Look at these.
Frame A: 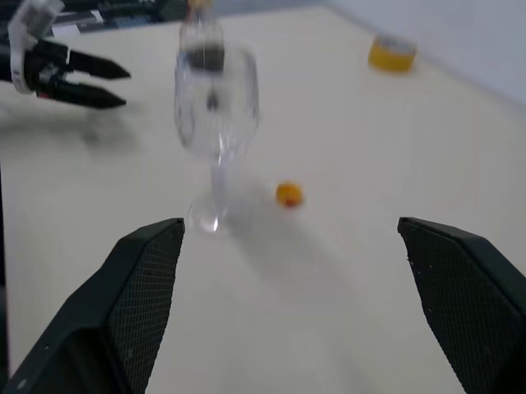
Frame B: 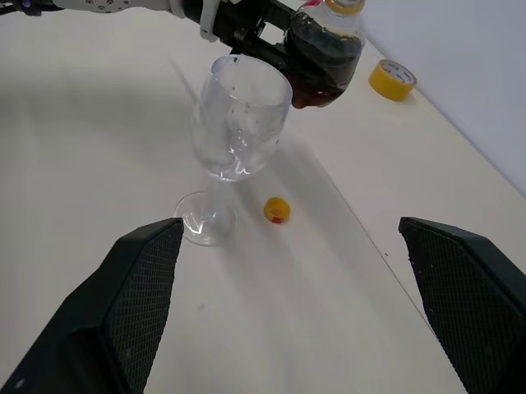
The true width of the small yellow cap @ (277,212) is 3.1 cm.
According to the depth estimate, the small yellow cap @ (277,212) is 37.0 cm from the camera.
